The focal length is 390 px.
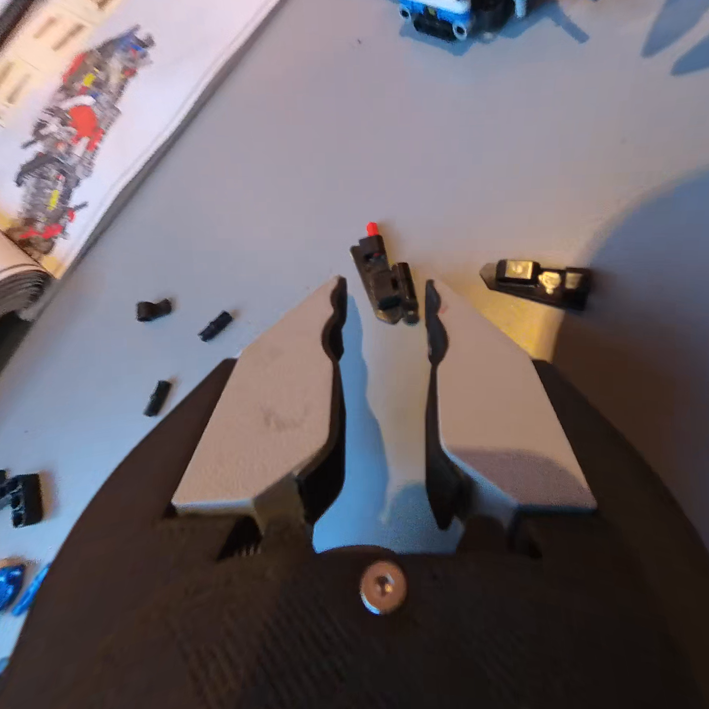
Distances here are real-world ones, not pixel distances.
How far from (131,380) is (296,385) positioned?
0.465 feet

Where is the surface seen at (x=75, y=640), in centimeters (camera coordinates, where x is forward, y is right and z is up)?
(5.5, -3.4, -3.5)

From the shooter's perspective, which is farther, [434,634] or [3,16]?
[3,16]

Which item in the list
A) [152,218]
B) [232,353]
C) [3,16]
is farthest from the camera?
[3,16]

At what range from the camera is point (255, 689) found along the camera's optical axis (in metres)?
0.047

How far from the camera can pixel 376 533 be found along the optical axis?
146 mm

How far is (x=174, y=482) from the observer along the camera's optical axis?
0.072 metres

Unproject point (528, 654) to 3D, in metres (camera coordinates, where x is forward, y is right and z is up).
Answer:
(0.046, 0.020, -0.034)

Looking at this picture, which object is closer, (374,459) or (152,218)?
(374,459)

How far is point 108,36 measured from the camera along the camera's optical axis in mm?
251

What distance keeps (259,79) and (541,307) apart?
0.194 meters

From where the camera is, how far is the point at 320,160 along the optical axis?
18.2 cm

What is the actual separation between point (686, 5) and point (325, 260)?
0.601 feet

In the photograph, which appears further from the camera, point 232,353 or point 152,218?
point 152,218

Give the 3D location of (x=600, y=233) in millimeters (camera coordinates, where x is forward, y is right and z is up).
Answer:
(133, 93, 46)

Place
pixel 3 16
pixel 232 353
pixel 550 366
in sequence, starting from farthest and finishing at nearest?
pixel 3 16 > pixel 232 353 > pixel 550 366

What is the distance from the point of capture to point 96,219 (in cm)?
21.8

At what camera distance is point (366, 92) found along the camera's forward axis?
17.9cm

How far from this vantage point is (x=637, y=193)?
5.13 inches

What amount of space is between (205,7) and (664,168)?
27.2 centimetres

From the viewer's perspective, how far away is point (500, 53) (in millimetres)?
158

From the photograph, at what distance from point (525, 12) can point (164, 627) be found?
23.2cm

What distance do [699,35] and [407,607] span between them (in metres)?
0.220
